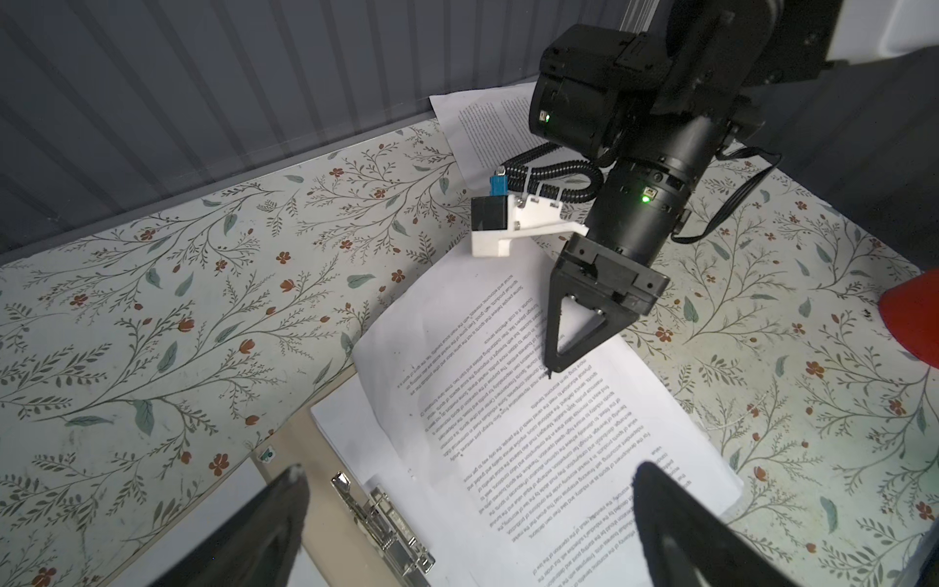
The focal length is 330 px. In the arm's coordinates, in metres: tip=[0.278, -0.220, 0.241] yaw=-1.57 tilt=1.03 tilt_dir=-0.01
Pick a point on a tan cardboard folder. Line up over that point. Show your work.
Tan cardboard folder: at (300, 441)
Going straight down, the gripper lands at: (460, 506)
Gap right in the picture ~ -0.148 m
Gap up in the picture ~ 0.049 m
Picture right, in the arm's axes = (cos(yaw), sin(yaw)) = (cos(-1.57), sin(-1.57)) = (0.001, -1.000)
Picture up, in the arm's axes = (-sin(yaw), cos(yaw)) = (1.000, 0.001)
Move = gap right * picture right + gap up * picture up = -0.148 * (0.001, -1.000) + 0.049 * (1.000, 0.001) = (0.049, 0.148) m
Target = tip + move = (0.278, -0.220) + (0.049, 0.148) = (0.327, -0.072) m
Length of the move = sqrt(0.049**2 + 0.148**2) = 0.156 m
Lined up before the move (within 0.02 m)? 0.156 >= 0.02, so no
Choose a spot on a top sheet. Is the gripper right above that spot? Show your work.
Top sheet: at (533, 406)
Going straight down, the gripper lands at: (460, 506)
Gap right in the picture ~ 0.063 m
Gap up in the picture ~ 0.068 m
Picture right, in the arm's axes = (cos(yaw), sin(yaw)) = (cos(-1.57), sin(-1.57)) = (0.001, -1.000)
Picture up, in the arm's axes = (-sin(yaw), cos(yaw)) = (1.000, 0.001)
Move = gap right * picture right + gap up * picture up = 0.063 * (0.001, -1.000) + 0.068 * (1.000, 0.001) = (0.068, -0.063) m
Target = tip + move = (0.278, -0.220) + (0.068, -0.063) = (0.346, -0.283) m
Length of the move = sqrt(0.068**2 + (-0.063)**2) = 0.093 m
Lined up (within 0.02 m)? 0.093 >= 0.02, so no
